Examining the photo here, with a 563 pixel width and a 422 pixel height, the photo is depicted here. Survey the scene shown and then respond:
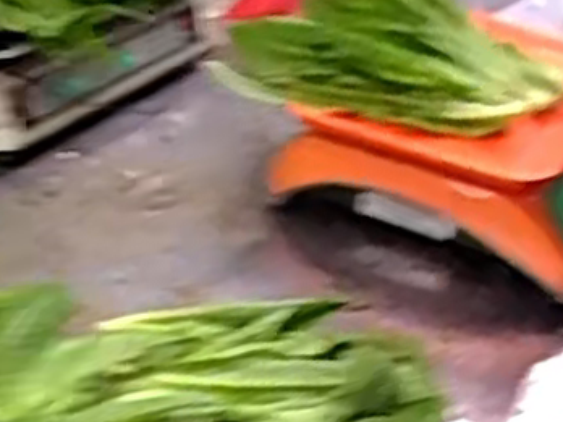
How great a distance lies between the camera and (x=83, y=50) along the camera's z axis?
98.5 centimetres

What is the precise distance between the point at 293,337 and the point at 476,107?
0.239 m

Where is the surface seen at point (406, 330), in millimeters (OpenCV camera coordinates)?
(92, 88, 805)

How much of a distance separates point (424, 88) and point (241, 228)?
201 mm

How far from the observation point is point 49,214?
2.995 ft

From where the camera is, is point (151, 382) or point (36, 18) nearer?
point (151, 382)

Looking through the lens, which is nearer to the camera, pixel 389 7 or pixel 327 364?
pixel 327 364

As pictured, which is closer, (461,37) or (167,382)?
(167,382)

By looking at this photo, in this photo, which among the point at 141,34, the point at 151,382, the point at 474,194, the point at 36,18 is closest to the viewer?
the point at 151,382

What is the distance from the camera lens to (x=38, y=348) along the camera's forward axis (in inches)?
25.74

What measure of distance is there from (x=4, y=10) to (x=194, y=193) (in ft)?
0.711

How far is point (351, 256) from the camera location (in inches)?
35.41

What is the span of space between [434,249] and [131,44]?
0.362 metres

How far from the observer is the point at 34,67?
94.9 centimetres

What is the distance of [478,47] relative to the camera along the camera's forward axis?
91.1 centimetres

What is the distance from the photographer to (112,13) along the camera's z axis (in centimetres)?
95.6

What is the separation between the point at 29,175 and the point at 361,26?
12.21 inches

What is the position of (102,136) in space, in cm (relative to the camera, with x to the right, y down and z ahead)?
(-16.3, -6.8, 102.2)

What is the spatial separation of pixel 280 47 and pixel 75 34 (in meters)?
0.175

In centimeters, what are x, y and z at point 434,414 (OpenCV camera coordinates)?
(10.3, 13.7, 73.5)

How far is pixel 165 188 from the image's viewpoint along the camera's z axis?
97.0 centimetres

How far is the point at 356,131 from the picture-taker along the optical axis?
83.6 cm

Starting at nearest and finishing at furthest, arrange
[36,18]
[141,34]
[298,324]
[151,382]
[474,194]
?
1. [151,382]
2. [298,324]
3. [474,194]
4. [36,18]
5. [141,34]
